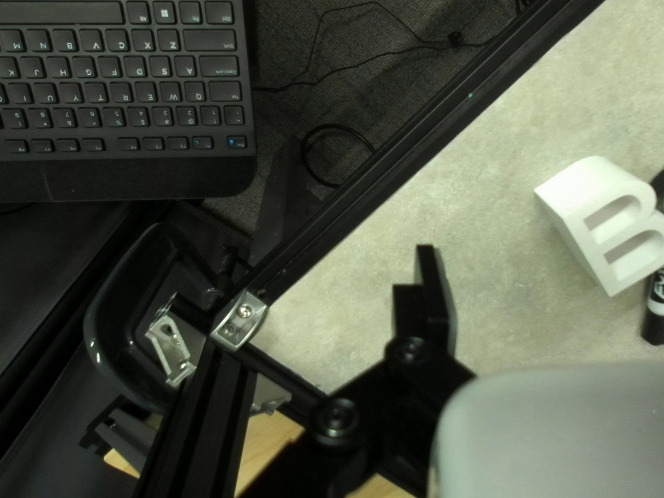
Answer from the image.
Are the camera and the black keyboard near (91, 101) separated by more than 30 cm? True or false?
True
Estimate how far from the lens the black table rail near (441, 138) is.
Approximately 26.5 cm
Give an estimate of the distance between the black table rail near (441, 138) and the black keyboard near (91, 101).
Approximately 30.7 cm
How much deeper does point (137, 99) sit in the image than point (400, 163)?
Approximately 14.7 cm
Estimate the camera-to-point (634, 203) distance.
Approximately 24.1 cm
